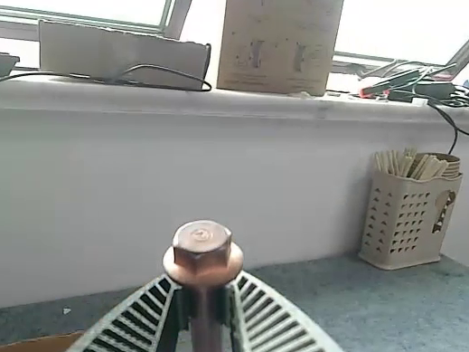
(1) Estimate the distance between the camera and the slotted beige holder.
Options: 4.8 inches | 8.3 inches | 14.5 inches | 25.4 inches
Solution: 25.4 inches
(2) How distant is the slotted beige holder at (408, 216) from the copper bolt at (204, 308)?
Options: 41.3 inches | 23.9 inches | 71.3 inches
Solution: 23.9 inches
(3) What's the camera's distance to the copper bolt?
Options: 9.6 inches | 4.7 inches | 2.4 inches
Solution: 4.7 inches
(4) Is the slotted beige holder more than 10 inches in width?
Options: Yes | No
Solution: No
